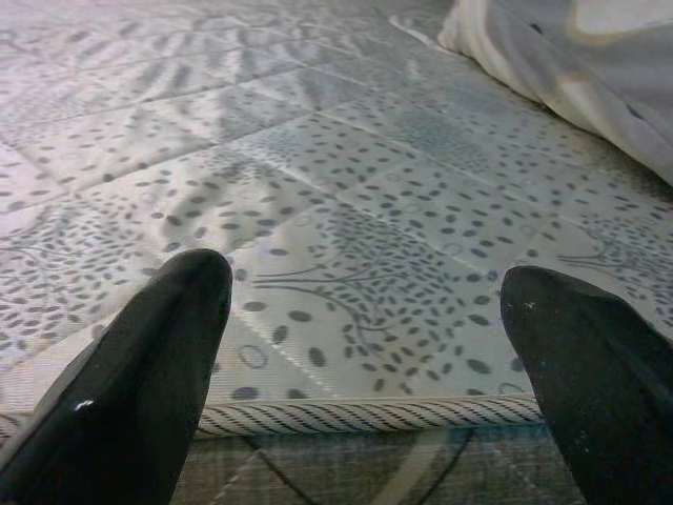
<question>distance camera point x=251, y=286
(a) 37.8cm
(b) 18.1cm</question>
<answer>(b) 18.1cm</answer>
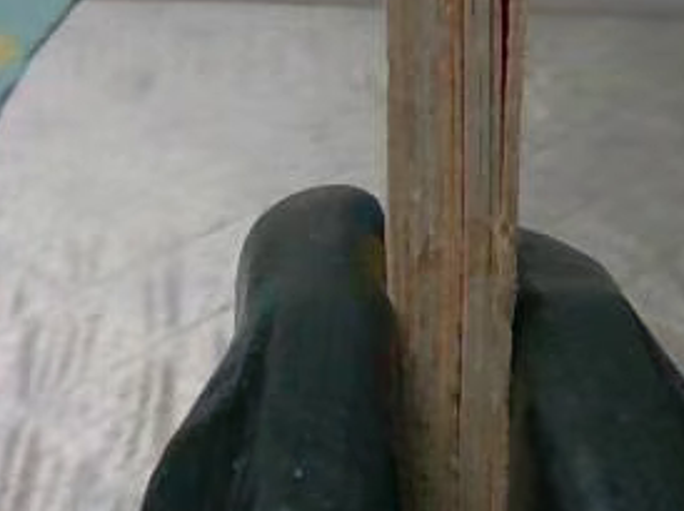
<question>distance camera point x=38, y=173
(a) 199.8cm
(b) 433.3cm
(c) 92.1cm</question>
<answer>(c) 92.1cm</answer>
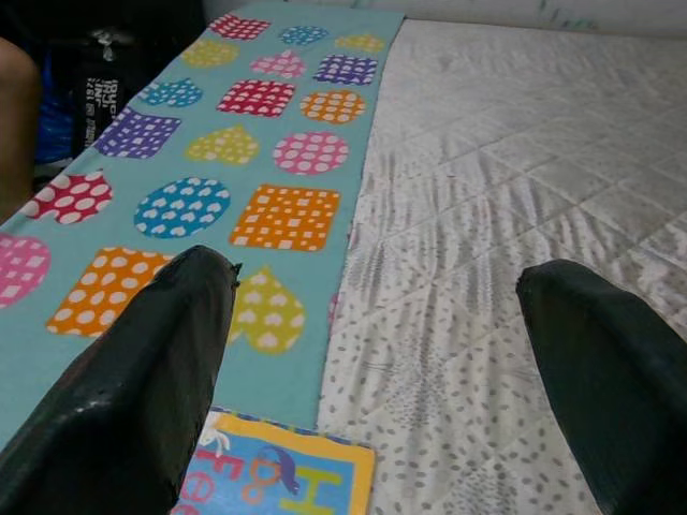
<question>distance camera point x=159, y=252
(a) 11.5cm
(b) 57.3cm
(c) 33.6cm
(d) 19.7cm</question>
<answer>(b) 57.3cm</answer>
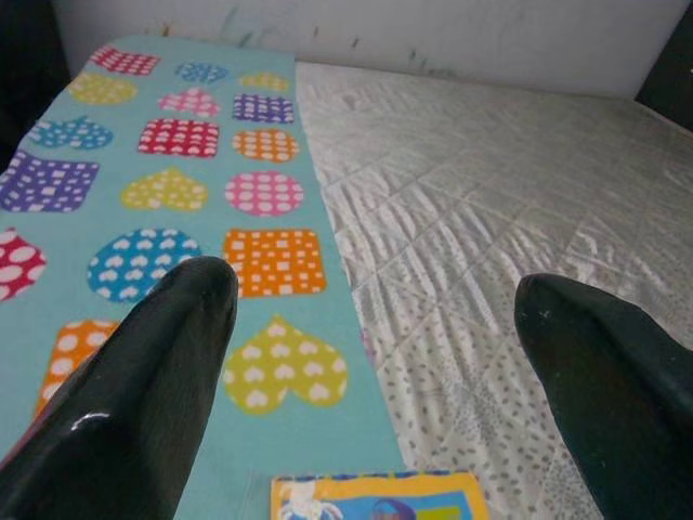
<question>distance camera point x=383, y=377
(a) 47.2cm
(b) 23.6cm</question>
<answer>(a) 47.2cm</answer>
